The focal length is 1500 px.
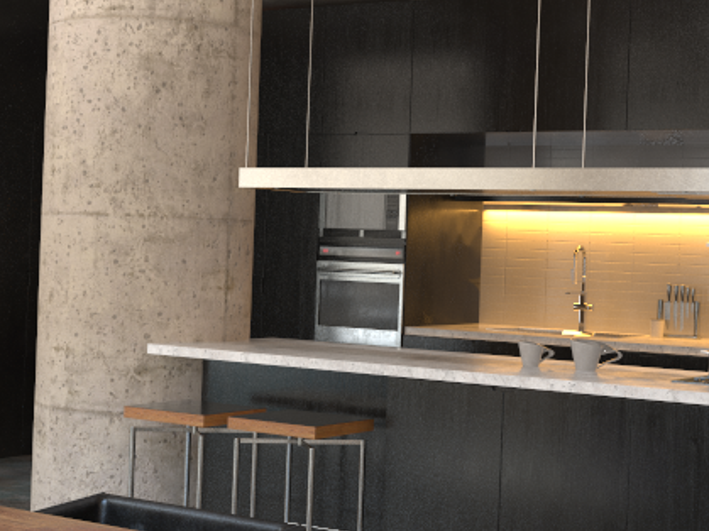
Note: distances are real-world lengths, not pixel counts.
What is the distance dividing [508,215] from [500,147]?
18.5 inches

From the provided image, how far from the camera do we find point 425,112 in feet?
30.8

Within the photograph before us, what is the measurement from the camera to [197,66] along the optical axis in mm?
7209

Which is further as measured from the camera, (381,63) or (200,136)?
(381,63)

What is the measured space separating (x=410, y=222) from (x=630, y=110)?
63.8 inches

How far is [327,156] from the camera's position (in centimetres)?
981

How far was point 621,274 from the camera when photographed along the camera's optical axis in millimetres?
9762

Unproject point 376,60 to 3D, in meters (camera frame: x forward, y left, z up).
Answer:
(9.60, -0.14, 1.32)

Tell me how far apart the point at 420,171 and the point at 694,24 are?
274 cm

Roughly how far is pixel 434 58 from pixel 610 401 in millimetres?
4072

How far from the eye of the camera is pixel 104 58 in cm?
716

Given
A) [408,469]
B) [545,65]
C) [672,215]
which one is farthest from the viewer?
[672,215]

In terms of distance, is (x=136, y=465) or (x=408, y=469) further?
(x=136, y=465)

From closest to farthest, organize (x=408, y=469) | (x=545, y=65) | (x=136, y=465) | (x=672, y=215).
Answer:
1. (x=408, y=469)
2. (x=136, y=465)
3. (x=545, y=65)
4. (x=672, y=215)

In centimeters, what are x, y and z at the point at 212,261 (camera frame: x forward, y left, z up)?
(729, 69, 2)

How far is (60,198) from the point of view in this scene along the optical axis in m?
7.30

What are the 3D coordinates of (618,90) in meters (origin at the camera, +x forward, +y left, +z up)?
(8.71, -1.53, 1.02)

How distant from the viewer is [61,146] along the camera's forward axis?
24.0 ft

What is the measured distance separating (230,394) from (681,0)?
349 centimetres

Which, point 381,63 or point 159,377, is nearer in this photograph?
point 159,377

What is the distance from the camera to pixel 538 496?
5919 millimetres

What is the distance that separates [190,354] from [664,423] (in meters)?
2.29

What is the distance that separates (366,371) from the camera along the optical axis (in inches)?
251
